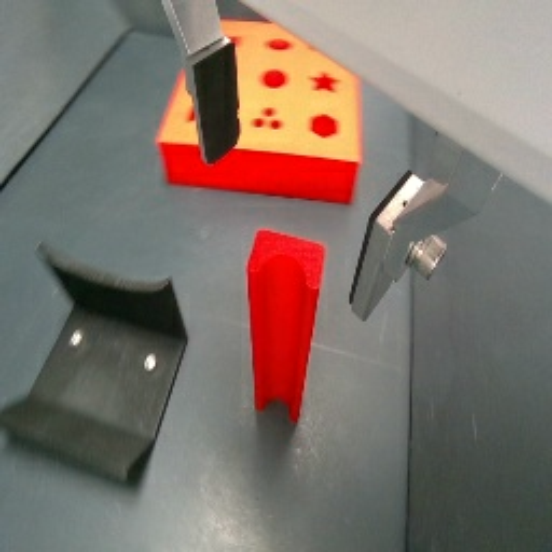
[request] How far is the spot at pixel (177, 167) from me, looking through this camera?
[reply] 40.3 cm
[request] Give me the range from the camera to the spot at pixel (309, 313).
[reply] 18.3 cm
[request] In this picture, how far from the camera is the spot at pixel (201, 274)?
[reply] 35.9 cm
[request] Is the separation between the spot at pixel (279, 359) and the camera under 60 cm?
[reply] yes
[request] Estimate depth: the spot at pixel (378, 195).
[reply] 41.3 cm
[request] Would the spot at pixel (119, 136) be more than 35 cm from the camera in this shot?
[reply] yes
